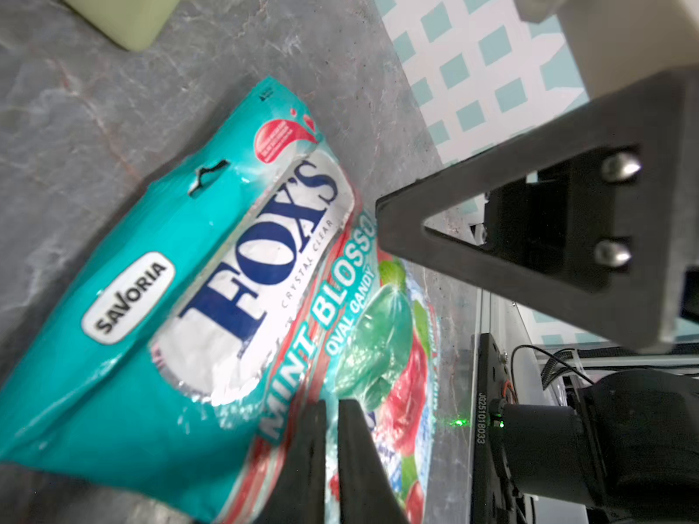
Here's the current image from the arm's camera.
distance camera to pixel (89, 22) ... 8.2 cm
Euclidean pixel (416, 347)–pixel (131, 294) ... 10.0 cm
sensor-to-pixel (131, 294) distance ... 6.6 cm
pixel (0, 92) vs pixel (440, 489) farther ... pixel (440, 489)
pixel (249, 56) z distance from camera ... 13.7 cm
range to pixel (416, 347) ... 12.2 cm
pixel (126, 88) depth from viewpoint ... 8.7 cm
